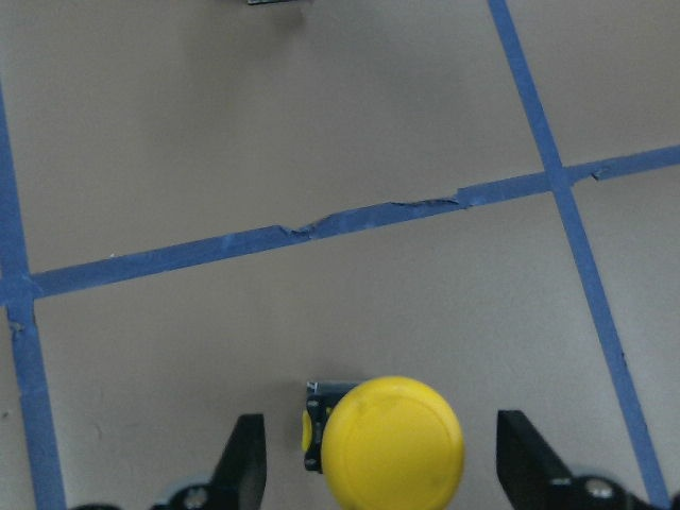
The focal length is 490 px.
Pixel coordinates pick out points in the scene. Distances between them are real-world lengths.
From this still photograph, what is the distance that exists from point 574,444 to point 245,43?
230 millimetres

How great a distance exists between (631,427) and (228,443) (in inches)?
7.22

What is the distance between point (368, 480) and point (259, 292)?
0.098 metres

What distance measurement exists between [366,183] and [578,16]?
0.490ft

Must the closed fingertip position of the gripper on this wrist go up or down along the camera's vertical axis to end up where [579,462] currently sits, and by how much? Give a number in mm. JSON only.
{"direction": "down", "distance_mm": 32}

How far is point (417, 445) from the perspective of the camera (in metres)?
0.130

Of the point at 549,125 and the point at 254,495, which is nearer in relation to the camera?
the point at 254,495

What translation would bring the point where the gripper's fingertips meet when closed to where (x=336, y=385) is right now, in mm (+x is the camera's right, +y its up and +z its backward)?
(-14, 7, -33)

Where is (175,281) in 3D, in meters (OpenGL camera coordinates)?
(-0.068, -0.011, -0.201)

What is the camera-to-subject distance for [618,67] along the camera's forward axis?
0.833ft

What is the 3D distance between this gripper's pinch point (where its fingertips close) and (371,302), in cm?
6.4

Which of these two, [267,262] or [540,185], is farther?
[540,185]

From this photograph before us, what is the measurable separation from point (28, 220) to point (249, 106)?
10.1 centimetres

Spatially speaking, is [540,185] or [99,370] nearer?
[99,370]

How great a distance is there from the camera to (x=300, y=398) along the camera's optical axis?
0.200 m

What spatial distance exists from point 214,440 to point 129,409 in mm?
35

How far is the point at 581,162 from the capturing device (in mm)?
240

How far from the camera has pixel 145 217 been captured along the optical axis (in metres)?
0.203

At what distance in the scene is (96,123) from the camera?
207mm

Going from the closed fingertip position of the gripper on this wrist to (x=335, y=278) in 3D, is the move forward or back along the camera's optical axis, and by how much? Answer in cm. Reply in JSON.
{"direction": "forward", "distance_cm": 5.1}

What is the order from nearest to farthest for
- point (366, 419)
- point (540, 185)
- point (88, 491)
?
point (366, 419) → point (88, 491) → point (540, 185)

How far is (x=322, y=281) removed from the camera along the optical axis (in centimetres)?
21.0

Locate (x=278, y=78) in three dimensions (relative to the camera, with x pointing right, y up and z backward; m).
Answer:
(-0.029, 0.080, -0.224)

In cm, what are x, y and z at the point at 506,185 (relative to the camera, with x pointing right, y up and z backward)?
(7.7, 3.3, -23.2)

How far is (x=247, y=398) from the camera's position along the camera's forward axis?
19.7 centimetres

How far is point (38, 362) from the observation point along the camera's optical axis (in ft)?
0.615

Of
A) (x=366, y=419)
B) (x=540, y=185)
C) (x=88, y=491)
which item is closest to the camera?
(x=366, y=419)
